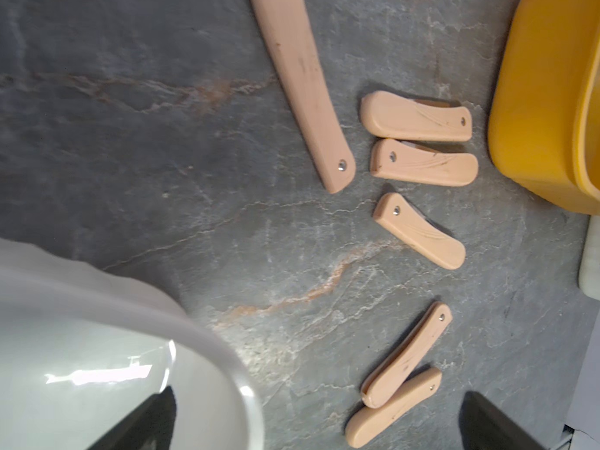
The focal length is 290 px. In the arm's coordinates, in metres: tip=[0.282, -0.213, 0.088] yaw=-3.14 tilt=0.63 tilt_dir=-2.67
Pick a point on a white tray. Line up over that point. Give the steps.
White tray: pixel (22, 349)
Spot straight below the gripper: (233, 324)
Offset right in the picture ≈ -0.080 m
Offset up in the picture ≈ 0.010 m (measured in the arm's xy plane; from this camera angle, the point appears below the landing spot)
Picture right, in the arm's axes = (cos(yaw), sin(yaw)) = (cos(-3.14), sin(-3.14)) = (-1.000, -0.002)
Picture up, in the arm's axes = (-sin(yaw), cos(yaw)) = (0.002, -1.000)
Move = offset right × picture right + offset up × picture up = -0.080 × (-1.000, -0.002) + 0.010 × (0.002, -1.000) = (0.080, -0.010) m
Goal = tip + move = (0.282, -0.213) + (0.080, -0.010) = (0.362, -0.223) m
Distance to move = √(0.080² + (-0.010)²) = 0.081 m
Lined up to begin with (within 0.02 m)? 0.081 ≥ 0.02, so no
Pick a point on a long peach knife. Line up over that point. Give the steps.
Long peach knife: pixel (303, 87)
Spot straight below the gripper: (233, 324)
Offset right in the picture ≈ 0.035 m
Offset up in the picture ≈ 0.109 m
Picture right, in the arm's axes = (cos(yaw), sin(yaw)) = (cos(-3.14), sin(-3.14)) = (-1.000, -0.002)
Picture up, in the arm's axes = (-sin(yaw), cos(yaw)) = (0.002, -1.000)
Move = offset right × picture right + offset up × picture up = 0.035 × (-1.000, -0.002) + 0.109 × (0.002, -1.000) = (-0.035, -0.109) m
Goal = tip + move = (0.282, -0.213) + (-0.035, -0.109) = (0.247, -0.322) m
Distance to move = √((-0.035)² + (-0.109)²) = 0.114 m
Lined up to begin with (within 0.02 m)? 0.114 ≥ 0.02, so no
